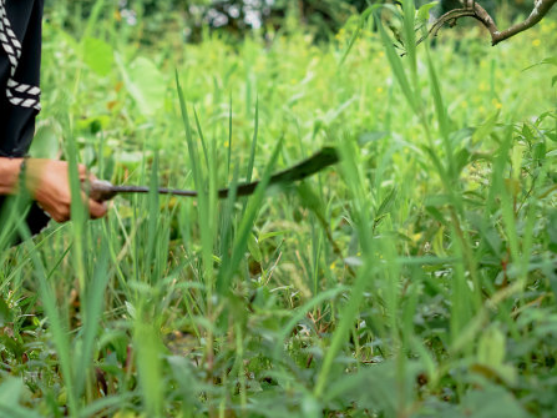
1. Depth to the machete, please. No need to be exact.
212 cm or so.
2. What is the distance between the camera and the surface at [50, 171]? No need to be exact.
Depth: 217 cm.
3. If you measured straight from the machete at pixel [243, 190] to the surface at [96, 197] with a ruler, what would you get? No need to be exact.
roughly 24 cm
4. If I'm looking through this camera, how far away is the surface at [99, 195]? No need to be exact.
Depth: 215 cm.
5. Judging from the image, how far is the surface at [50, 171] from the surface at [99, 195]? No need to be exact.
About 9 cm, straight-line.
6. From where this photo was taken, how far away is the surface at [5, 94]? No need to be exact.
I'd estimate 239 cm.
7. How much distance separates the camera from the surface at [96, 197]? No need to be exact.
Around 215 cm.
